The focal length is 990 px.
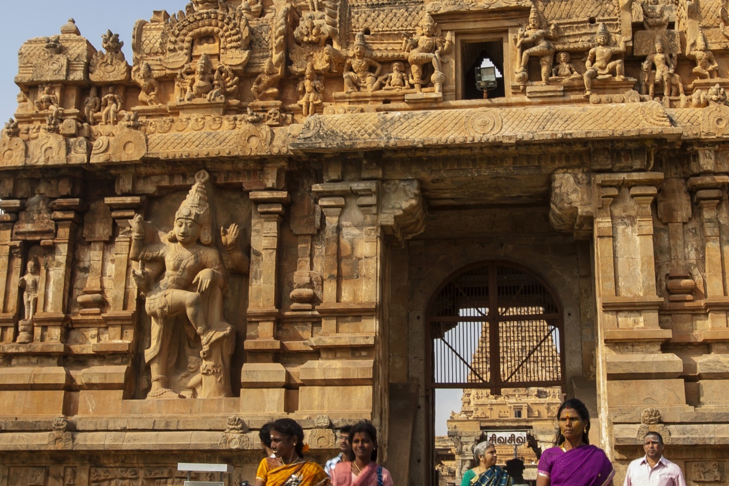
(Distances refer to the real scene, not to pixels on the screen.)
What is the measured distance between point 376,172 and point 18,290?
6.33m

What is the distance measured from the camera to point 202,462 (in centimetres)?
1445

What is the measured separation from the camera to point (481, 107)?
15467mm

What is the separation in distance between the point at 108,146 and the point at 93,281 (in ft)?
7.36

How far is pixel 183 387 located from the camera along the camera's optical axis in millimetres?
15850

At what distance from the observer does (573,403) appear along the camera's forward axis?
663 centimetres

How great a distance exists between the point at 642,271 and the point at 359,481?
852cm

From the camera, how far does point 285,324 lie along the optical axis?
51.2ft

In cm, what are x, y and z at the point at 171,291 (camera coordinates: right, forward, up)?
(-300, 1570, -76)

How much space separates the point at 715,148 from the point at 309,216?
21.5 ft

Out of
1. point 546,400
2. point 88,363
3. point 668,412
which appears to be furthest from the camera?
point 546,400

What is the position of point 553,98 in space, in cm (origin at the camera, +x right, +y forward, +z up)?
(306, 1576, 233)

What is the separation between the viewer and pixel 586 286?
17.2m

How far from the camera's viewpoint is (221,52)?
17493 mm

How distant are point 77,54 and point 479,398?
99.3 ft

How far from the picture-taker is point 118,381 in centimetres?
1578

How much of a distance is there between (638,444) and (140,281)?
8.09 metres

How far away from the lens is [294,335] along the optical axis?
15.5 metres

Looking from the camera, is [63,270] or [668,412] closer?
[668,412]

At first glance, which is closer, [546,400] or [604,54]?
[604,54]

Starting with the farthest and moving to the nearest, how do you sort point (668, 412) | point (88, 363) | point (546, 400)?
point (546, 400) > point (88, 363) > point (668, 412)

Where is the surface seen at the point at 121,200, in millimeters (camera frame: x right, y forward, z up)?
(-3999, 16674, 701)
